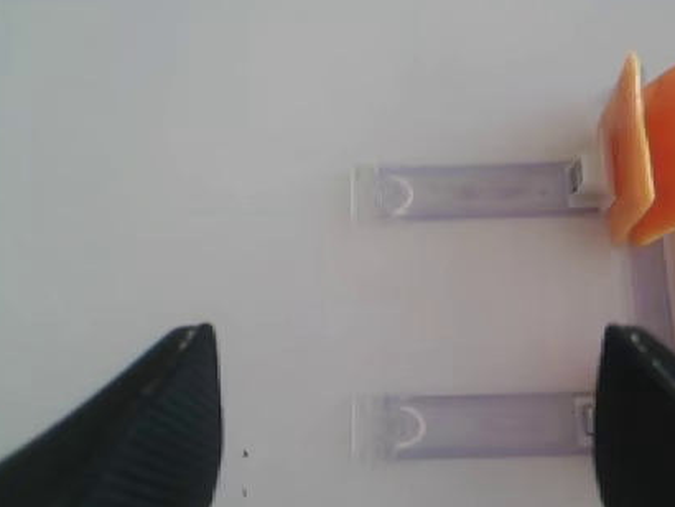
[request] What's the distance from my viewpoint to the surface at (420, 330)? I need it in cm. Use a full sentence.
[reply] Measured from the camera, the surface at (420, 330) is 47.5 cm away.
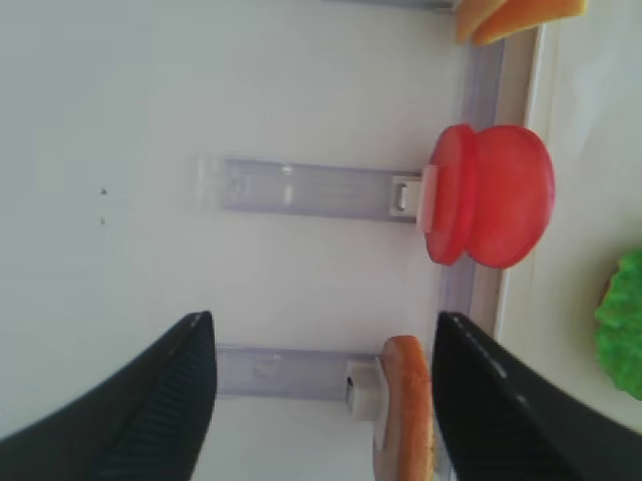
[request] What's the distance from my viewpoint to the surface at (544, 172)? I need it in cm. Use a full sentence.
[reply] Measured from the camera, the surface at (544, 172) is 24.5 cm away.
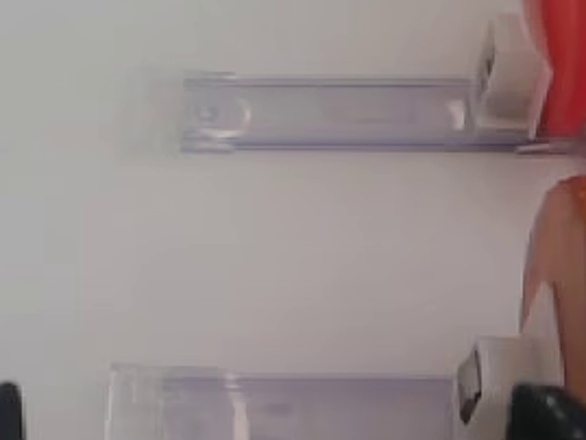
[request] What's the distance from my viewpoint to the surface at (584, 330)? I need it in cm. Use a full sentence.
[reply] Measured from the camera, the surface at (584, 330) is 26.4 cm away.
